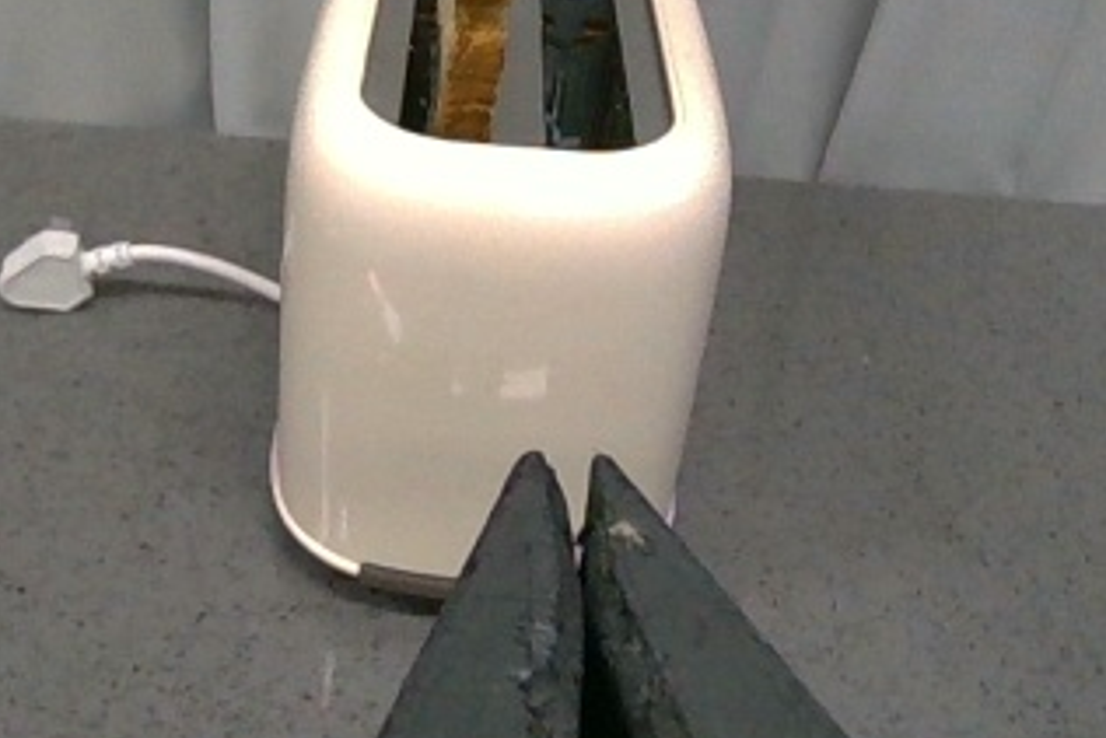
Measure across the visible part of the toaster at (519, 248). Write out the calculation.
Actual size ~ 12.5 cm
Edges: (283, 233), (720, 262)
Size in the image = sqrt((720 - 283)**2 + (262 - 233)**2) = 438 px
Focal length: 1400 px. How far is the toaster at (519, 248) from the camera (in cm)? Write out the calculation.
Distance from the camera = focal length * actual size / size in the image = 1400 * 12.5 / 438 = 40.0 cm
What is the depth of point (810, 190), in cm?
70.2
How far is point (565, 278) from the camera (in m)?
0.380
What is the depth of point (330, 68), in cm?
41.7
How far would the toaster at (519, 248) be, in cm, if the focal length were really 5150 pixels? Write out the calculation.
Distance from the camera = focal length * actual size / size in the image = 5150 * 12.5 / 438 = 147.0 cm
